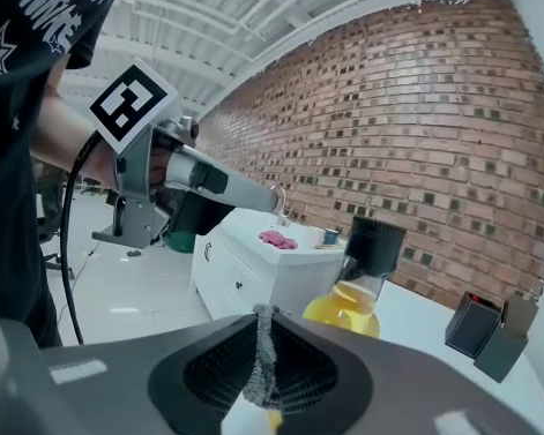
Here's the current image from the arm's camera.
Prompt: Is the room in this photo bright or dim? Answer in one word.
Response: Bright

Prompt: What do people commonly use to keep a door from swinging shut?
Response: A doorstop

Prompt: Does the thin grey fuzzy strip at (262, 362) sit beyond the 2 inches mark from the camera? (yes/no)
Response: Yes

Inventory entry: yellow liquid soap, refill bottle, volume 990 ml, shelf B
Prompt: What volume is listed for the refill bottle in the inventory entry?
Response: 990 ml

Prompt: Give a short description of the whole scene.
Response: A wide-angle view shows a bright room with a brick wall, a white cabinet and a white surface holding a container of yellow liquid and some dark boxes. On the left, a person in a dark shirt is beside a grey handheld device with a black-and-white square marker. A grey fuzzy strip is in the foreground.

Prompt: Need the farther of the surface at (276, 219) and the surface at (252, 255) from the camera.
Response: The surface at (276, 219)

